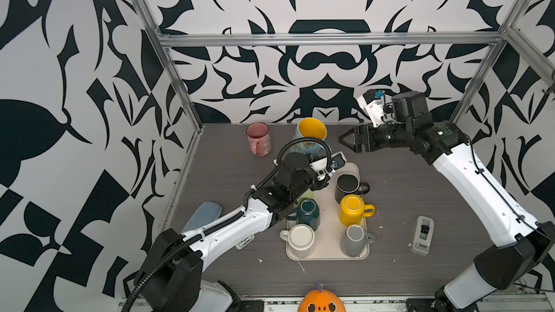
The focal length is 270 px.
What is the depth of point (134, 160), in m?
0.861
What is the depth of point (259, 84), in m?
1.120
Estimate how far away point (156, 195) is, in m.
0.972
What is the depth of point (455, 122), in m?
1.243
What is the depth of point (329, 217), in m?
0.944
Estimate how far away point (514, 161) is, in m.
0.905
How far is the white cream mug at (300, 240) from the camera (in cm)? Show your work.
Real size ≈ 8.9 cm
Opposite edges: (288, 248), (313, 231)
Size in pixels = √((313 - 288)² + (248 - 231)²) = 30 px
Distance from the camera = focal length × real size / size in pixels = 270 × 8.9 / 30 = 80.1 cm
